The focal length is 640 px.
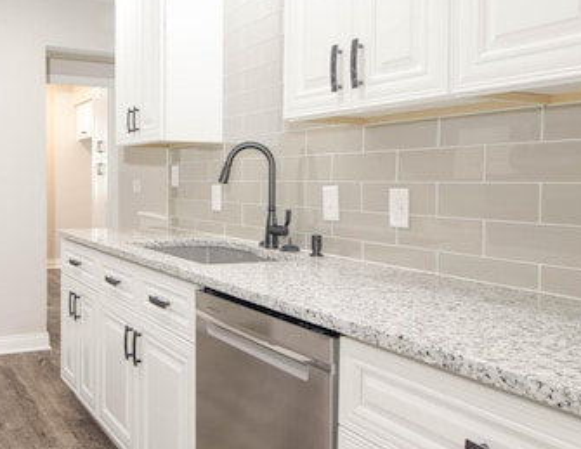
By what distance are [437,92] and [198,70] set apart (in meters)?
1.72

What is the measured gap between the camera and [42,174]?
4.31 meters

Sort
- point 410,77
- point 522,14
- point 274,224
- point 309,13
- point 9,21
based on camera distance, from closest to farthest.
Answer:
point 522,14, point 410,77, point 309,13, point 274,224, point 9,21

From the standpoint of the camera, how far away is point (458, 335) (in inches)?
45.5

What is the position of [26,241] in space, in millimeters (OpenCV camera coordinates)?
(-1831, 121, 4274)

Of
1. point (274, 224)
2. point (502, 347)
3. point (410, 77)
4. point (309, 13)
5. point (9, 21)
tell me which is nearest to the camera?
point (502, 347)

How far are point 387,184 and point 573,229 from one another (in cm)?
67

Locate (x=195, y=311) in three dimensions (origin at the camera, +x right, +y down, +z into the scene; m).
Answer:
(-0.28, 0.26, 1.87)

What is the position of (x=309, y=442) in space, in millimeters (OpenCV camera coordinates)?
(37, 467, 1387)

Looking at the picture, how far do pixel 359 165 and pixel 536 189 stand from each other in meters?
0.72

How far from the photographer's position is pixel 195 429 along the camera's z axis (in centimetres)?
189

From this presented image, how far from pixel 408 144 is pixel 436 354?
1057 millimetres

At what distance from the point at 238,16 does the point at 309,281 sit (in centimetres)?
168

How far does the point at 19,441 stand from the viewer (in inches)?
110

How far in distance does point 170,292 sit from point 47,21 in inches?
120

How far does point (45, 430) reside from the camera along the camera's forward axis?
292cm

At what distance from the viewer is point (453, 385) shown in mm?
1058

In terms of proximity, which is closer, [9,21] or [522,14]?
[522,14]

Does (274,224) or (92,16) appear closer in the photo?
(274,224)

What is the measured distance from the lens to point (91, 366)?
9.35ft

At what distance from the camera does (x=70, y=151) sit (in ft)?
26.9

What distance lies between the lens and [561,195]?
1.57m

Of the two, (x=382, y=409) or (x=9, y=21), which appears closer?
(x=382, y=409)
